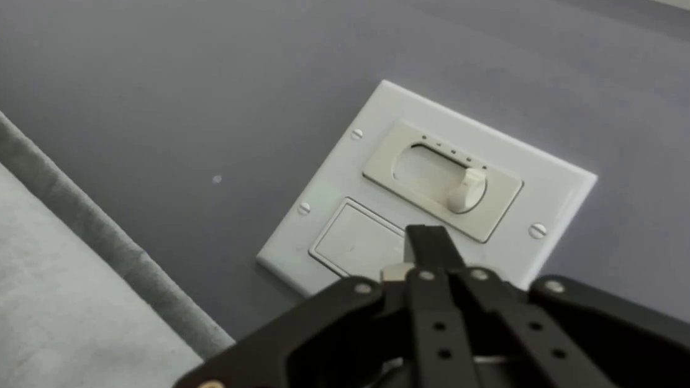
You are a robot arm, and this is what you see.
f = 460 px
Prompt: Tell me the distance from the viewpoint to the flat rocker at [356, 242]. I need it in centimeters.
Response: Roughly 20.7 centimeters

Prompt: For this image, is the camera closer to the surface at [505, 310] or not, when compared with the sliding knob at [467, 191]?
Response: Yes

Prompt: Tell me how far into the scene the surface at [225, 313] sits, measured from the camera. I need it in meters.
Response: Roughly 0.221 meters

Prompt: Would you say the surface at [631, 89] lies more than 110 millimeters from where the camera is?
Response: Yes

